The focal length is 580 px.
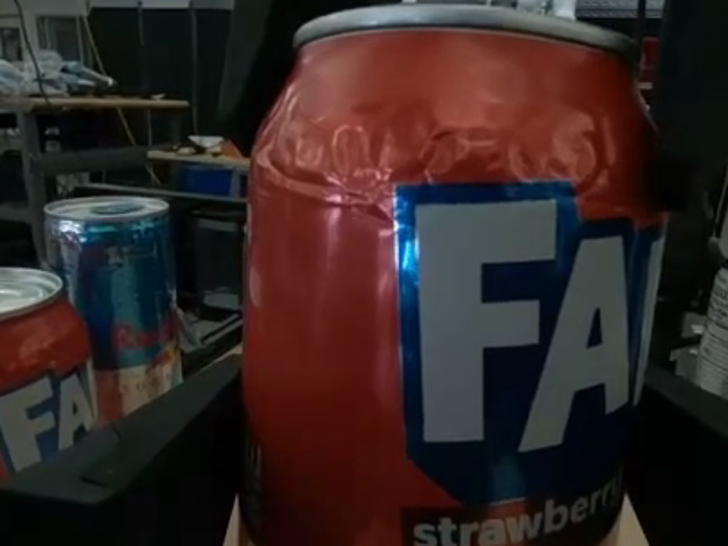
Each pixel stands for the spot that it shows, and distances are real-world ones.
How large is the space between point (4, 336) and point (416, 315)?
0.465ft

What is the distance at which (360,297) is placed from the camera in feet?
0.23

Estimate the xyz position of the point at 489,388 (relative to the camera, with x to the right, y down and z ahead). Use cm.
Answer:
(1.5, 1.4, 6.9)

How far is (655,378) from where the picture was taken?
3.66 inches

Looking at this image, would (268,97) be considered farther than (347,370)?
Yes

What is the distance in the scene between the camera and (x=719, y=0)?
2.62 inches

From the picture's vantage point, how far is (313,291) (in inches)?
2.89

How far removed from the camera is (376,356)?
0.07 meters

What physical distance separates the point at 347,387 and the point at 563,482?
31 millimetres

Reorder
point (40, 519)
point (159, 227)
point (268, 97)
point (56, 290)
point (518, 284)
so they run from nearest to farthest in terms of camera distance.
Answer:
point (40, 519)
point (518, 284)
point (268, 97)
point (56, 290)
point (159, 227)

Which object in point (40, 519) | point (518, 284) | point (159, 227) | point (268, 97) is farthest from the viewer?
point (159, 227)

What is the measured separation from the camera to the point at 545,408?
0.231ft

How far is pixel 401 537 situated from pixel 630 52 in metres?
0.07

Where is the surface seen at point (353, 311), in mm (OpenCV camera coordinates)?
(-1, 5, 71)

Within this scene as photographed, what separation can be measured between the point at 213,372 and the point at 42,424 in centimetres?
10.3

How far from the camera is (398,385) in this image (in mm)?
70

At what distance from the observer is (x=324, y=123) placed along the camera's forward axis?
7.2 centimetres

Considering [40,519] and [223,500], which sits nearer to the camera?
[40,519]

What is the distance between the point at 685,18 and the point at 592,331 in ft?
0.13

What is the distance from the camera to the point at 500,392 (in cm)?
6.9

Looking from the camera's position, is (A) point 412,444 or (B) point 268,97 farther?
(B) point 268,97

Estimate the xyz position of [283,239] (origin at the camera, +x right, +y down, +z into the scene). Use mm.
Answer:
(-10, -4, 76)

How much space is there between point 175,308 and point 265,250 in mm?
156
